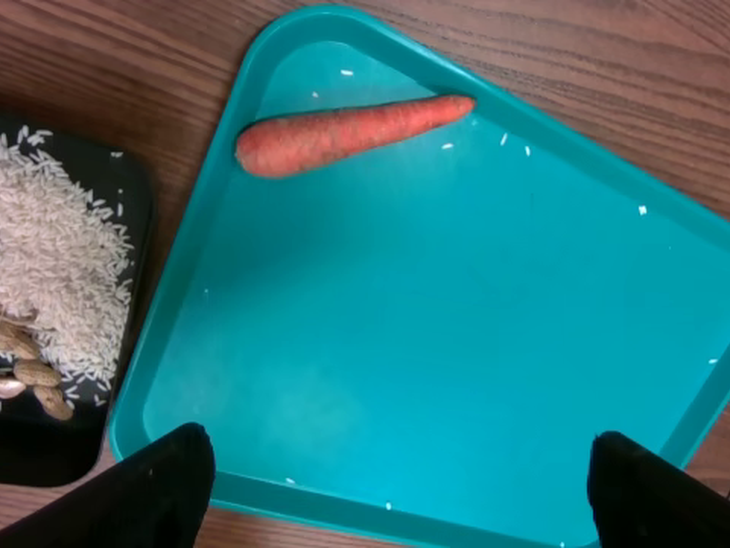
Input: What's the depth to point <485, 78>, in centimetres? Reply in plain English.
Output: The estimated depth of point <485, 78> from the camera is 27.8 cm.
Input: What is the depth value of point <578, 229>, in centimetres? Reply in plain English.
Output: Along the camera's viewing axis, point <578, 229> is 31.4 cm out.
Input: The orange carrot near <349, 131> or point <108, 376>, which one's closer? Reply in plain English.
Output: Of point <108, 376> and the orange carrot near <349, 131>, the shallower in depth is the orange carrot near <349, 131>.
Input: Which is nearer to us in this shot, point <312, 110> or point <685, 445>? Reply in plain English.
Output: For point <312, 110> versus point <685, 445>, closer to the camera is point <312, 110>.
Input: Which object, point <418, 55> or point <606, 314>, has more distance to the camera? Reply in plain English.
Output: Out of point <418, 55> and point <606, 314>, the one further from the camera is point <606, 314>.
